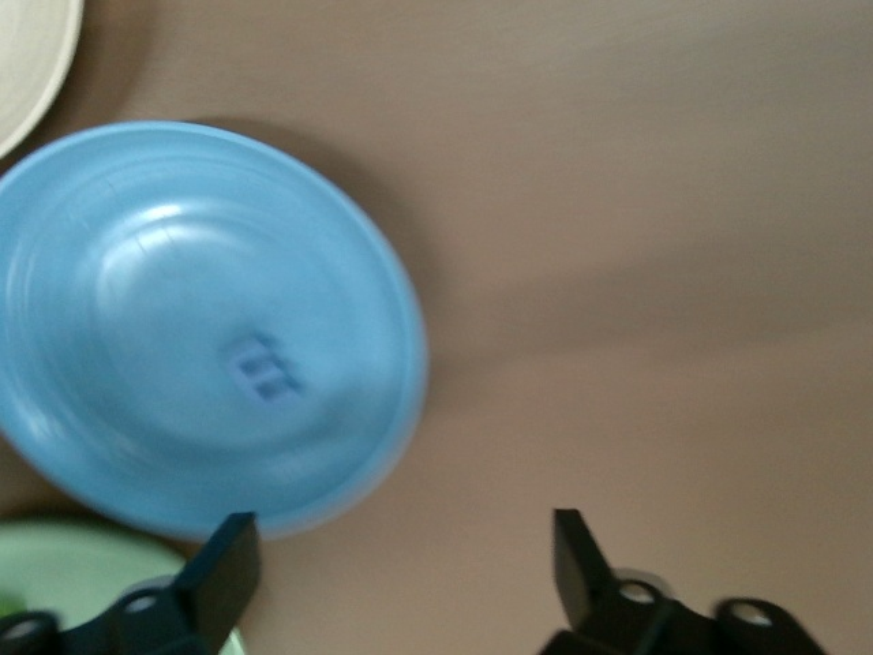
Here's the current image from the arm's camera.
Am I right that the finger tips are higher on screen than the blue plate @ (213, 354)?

No.

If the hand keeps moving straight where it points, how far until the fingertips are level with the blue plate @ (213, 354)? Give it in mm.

The blue plate @ (213, 354) is 99 millimetres ahead.

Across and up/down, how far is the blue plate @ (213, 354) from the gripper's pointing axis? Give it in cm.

You'd move 9.9 centimetres left and 3.7 centimetres up.

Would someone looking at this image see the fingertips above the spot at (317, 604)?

Yes.

